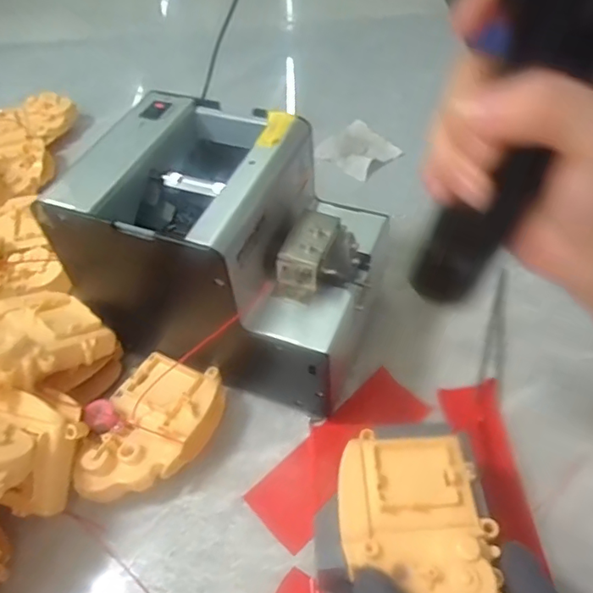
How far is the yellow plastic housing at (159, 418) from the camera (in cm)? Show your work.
Opposite edges: (188, 366), (104, 502)
Real size ≈ 10.4 cm
Size in the image = sqrt((188 - 104)^2 + (502 - 366)^2) = 160 px
Focal length ≈ 540 px
Distance = focal length * real size / size in the image = 540 * 10.4 / 160 = 35.1 cm
